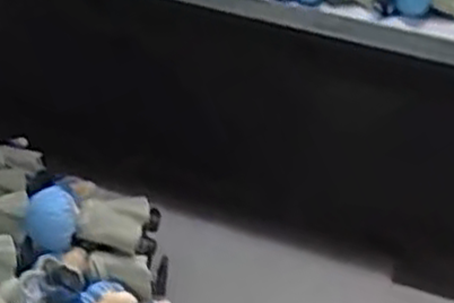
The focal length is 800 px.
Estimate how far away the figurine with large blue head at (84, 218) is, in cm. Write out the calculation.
Edge pixels: (24, 218), (158, 222)
Physical size ~ 6.3 cm
Apparent size = sqrt((158 - 24)**2 + (222 - 218)**2) = 134 px
Distance = focal length * physical size / apparent size = 800 * 6.3 / 134 = 37.6 cm
